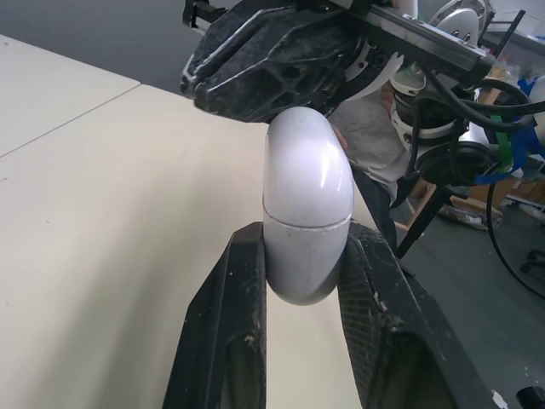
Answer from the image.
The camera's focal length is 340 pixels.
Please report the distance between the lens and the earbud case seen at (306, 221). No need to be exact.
7 cm.
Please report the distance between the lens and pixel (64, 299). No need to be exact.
20 cm.
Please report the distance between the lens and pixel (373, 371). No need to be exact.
6 cm.
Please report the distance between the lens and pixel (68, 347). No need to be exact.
17 cm.
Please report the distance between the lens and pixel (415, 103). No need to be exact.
27 cm.
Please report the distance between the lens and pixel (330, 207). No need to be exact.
7 cm.
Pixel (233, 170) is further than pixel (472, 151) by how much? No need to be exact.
13 cm.
